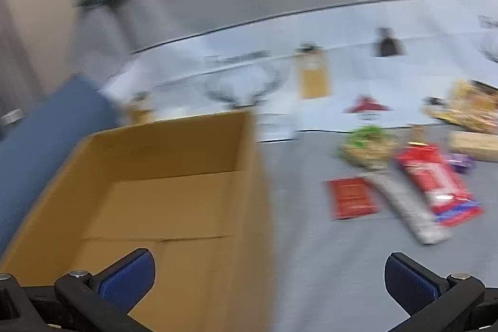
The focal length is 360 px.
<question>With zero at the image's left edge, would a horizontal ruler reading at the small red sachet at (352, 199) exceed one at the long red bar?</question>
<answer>no</answer>
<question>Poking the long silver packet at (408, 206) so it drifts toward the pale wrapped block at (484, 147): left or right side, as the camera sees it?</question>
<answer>left</answer>
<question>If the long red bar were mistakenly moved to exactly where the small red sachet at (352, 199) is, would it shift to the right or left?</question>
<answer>left</answer>
